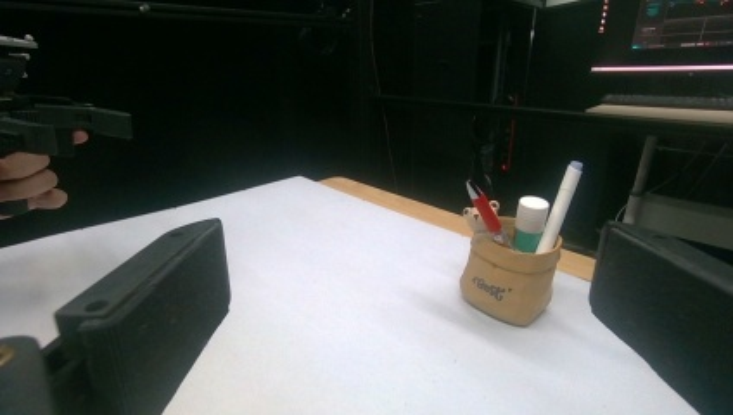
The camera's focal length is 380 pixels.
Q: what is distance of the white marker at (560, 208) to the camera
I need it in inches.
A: 13 in
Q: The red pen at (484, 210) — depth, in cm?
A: 31 cm
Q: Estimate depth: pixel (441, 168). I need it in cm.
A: 162 cm
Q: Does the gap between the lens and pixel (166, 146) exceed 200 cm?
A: nope
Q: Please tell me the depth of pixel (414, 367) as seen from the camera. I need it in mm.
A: 295 mm
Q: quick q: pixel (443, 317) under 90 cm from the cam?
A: yep
